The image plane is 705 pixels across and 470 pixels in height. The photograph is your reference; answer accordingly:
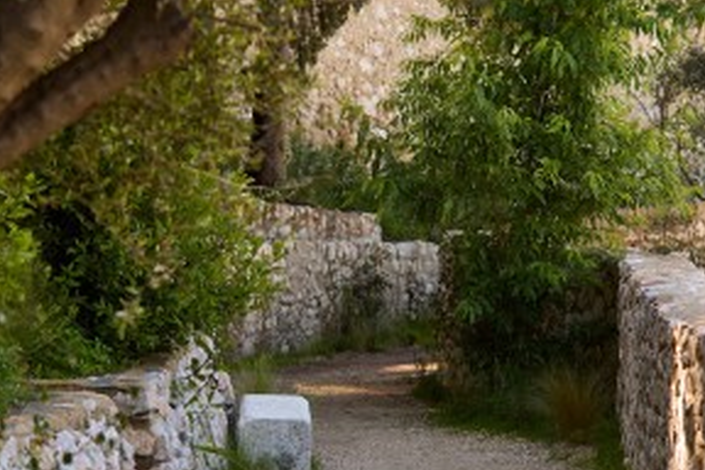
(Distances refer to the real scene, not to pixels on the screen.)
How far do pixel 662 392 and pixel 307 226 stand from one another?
37.4ft

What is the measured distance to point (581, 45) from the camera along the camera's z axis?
17.8 meters

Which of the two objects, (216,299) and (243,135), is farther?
(216,299)

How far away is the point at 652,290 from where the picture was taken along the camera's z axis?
13861 millimetres

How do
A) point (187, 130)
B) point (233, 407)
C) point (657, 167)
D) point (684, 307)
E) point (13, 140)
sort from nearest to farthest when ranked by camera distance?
point (13, 140) → point (187, 130) → point (684, 307) → point (233, 407) → point (657, 167)

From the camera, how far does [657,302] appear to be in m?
13.1

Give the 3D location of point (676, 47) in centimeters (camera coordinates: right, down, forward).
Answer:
(285, -164, 1868)

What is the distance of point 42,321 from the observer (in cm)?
1163

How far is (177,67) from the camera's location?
7.11m

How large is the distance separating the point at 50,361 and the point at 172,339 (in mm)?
1305

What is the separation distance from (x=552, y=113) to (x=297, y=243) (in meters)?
5.42

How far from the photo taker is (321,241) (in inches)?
926

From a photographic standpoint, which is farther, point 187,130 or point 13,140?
point 187,130

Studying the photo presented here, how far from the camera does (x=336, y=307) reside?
23658mm

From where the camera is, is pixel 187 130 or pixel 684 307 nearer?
pixel 187 130

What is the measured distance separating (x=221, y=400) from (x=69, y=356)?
2.79 meters

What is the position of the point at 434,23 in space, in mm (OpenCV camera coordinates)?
(759, -1959, 19684)

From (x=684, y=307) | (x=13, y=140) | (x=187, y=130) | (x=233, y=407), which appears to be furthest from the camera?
(x=233, y=407)

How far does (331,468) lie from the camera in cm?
1518

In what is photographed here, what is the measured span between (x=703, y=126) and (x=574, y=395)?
4.14 meters

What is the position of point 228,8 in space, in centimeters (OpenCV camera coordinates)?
(-39, -72, 678)

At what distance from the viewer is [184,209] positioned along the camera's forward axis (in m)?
12.4

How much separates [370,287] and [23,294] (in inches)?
552
